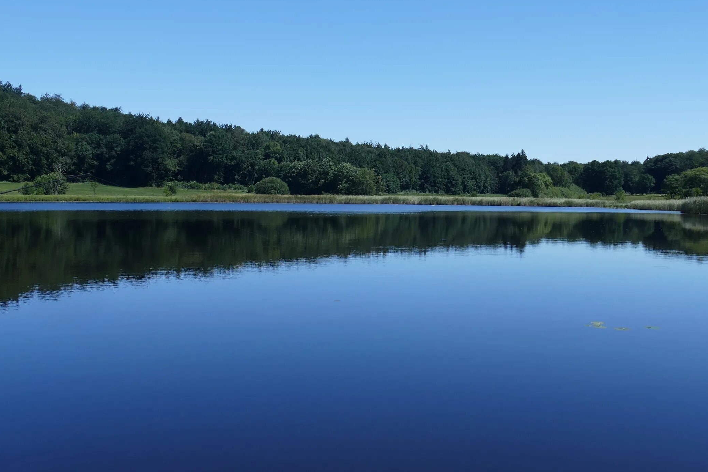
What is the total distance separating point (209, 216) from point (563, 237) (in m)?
22.0

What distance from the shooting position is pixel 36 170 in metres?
80.8

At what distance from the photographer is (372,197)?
244 feet

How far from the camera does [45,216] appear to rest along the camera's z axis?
36.0 m

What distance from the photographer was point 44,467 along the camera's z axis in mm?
4942

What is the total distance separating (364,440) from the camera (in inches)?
212

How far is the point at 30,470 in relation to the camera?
492cm

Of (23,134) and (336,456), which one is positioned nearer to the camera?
(336,456)

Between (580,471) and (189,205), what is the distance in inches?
2266

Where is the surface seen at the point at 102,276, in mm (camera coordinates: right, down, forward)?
(-5443, 859, 14260)

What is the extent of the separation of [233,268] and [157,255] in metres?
3.42

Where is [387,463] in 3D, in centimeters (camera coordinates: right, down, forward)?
(25, 170, 495)

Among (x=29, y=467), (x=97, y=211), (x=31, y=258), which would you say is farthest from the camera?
(x=97, y=211)

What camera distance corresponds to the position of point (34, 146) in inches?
3120

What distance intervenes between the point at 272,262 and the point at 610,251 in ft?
38.3

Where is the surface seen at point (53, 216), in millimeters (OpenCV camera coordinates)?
(-16905, -1162, 37052)

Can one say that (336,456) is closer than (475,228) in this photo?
Yes

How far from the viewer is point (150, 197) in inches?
2846

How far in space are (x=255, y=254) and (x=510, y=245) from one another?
31.5ft

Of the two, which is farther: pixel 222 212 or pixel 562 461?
pixel 222 212

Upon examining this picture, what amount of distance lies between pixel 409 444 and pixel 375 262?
12195mm

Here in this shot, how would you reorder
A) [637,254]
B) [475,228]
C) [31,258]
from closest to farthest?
[31,258], [637,254], [475,228]

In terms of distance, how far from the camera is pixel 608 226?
121ft
